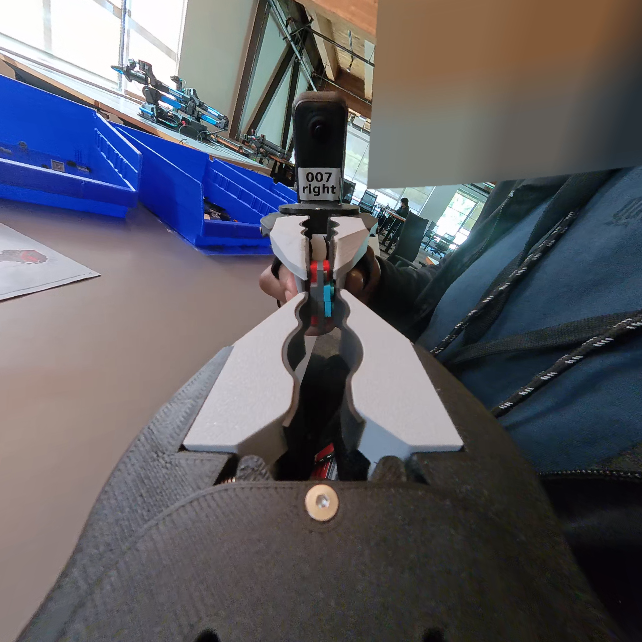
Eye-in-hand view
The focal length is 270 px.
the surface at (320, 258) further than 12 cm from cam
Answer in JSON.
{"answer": true}
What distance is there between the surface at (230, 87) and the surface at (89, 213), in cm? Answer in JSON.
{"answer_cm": 569.5}
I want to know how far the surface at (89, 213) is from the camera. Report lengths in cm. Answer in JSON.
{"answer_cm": 40.2}
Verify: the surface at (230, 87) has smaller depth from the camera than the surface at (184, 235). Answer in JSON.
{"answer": false}
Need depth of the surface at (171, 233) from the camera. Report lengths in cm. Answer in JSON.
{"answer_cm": 46.1}
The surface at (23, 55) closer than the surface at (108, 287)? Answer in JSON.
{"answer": false}
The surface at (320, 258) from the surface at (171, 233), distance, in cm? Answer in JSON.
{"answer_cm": 39.2}
